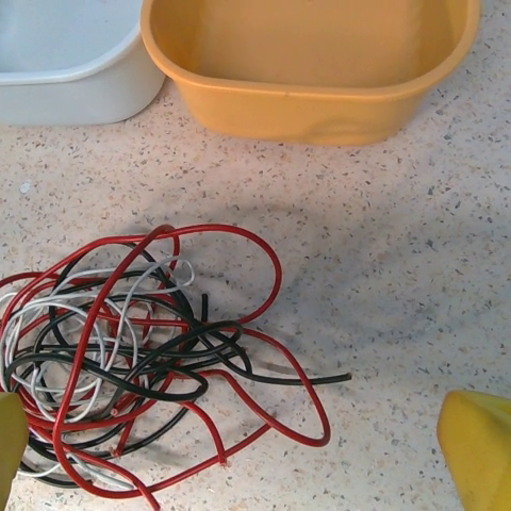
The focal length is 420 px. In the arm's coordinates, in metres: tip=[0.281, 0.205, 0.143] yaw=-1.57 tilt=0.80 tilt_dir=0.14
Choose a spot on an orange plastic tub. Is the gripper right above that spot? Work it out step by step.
Orange plastic tub: pixel (314, 71)
Where the gripper would land: (264, 408)
Gap right in the picture: about 0.039 m
Gap up in the picture: about 0.203 m
Picture right, in the arm's axes = (cos(yaw), sin(yaw)) = (cos(-1.57), sin(-1.57)) = (0.001, -1.000)
Picture up, in the arm's axes = (-sin(yaw), cos(yaw)) = (1.000, 0.001)
Move = gap right * picture right + gap up * picture up = 0.039 * (0.001, -1.000) + 0.203 * (1.000, 0.001) = (0.203, -0.039) m
Goal = tip + move = (0.281, 0.205) + (0.203, -0.039) = (0.484, 0.166) m
Length of the move = sqrt(0.203^2 + (-0.039)^2) = 0.207 m
Lined up (within 0.02 m)? 0.207 >= 0.02, so no
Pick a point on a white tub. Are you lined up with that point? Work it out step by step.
White tub: pixel (26, 61)
Where the gripper would land: (264, 408)
Gap right in the picture: about -0.166 m
Gap up in the picture: about 0.241 m
Picture right, in the arm's axes = (cos(yaw), sin(yaw)) = (cos(-1.57), sin(-1.57)) = (0.001, -1.000)
Picture up, in the arm's axes = (-sin(yaw), cos(yaw)) = (1.000, 0.001)
Move = gap right * picture right + gap up * picture up = -0.166 * (0.001, -1.000) + 0.241 * (1.000, 0.001) = (0.241, 0.166) m
Goal = tip + move = (0.281, 0.205) + (0.241, 0.166) = (0.522, 0.371) m
Length of the move = sqrt(0.241^2 + 0.166^2) = 0.293 m
Lined up (within 0.02 m)? 0.293 >= 0.02, so no
